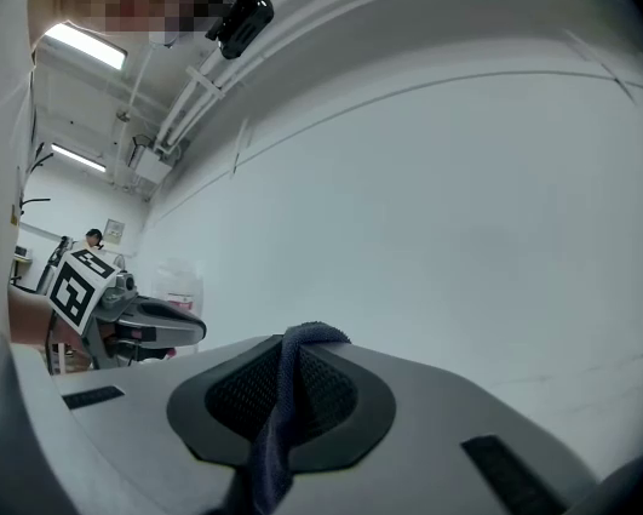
Is the spot at column 172, row 153 set back farther from the camera than the spot at column 125, row 228? Reply YES or NO.
NO
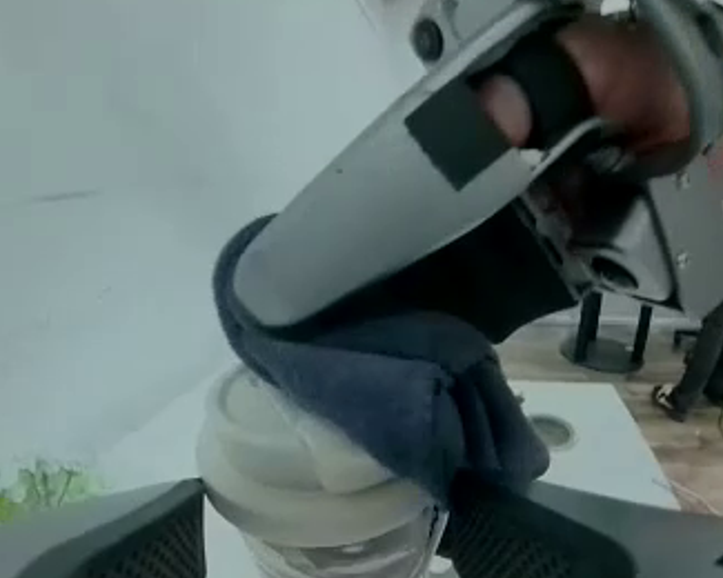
Is the spot at column 141, row 83 set back farther from the camera than the spot at column 612, row 339? Reply YES or NO.
NO
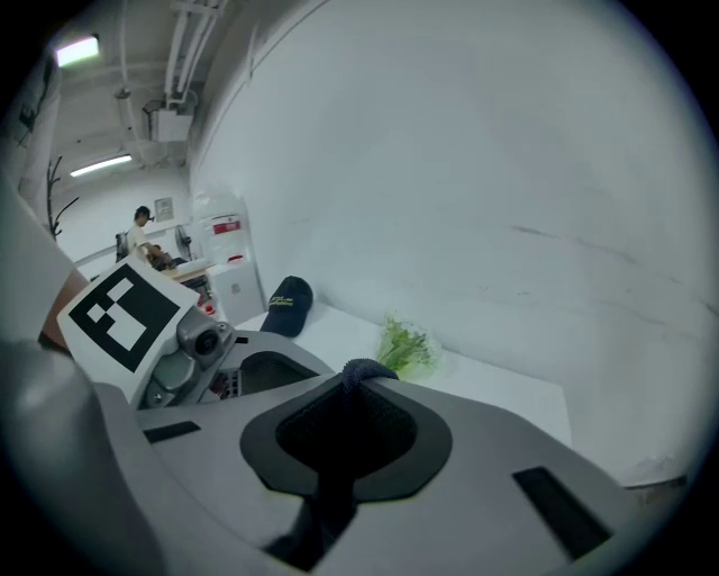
Is the cloth @ column 361, row 372 set back farther from the camera than the spot at column 325, row 304? Reply YES or NO.
NO
